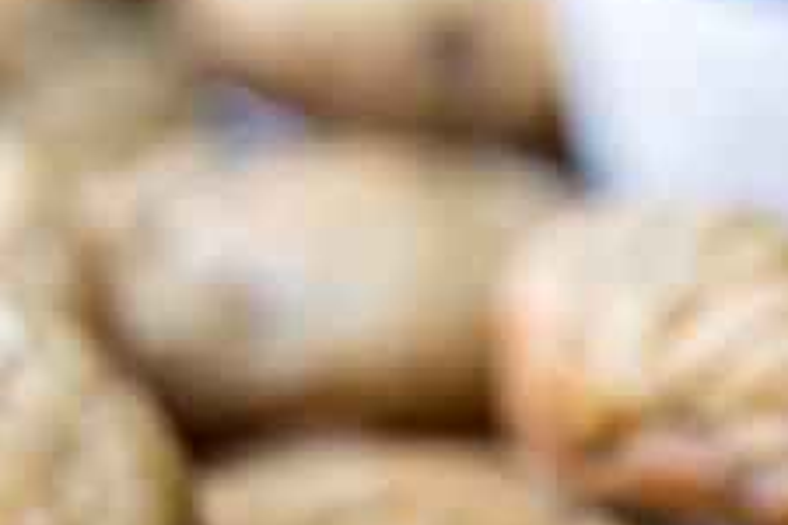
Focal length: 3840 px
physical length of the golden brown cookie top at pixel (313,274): 5.8 cm
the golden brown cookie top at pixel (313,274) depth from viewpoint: 47.3 cm
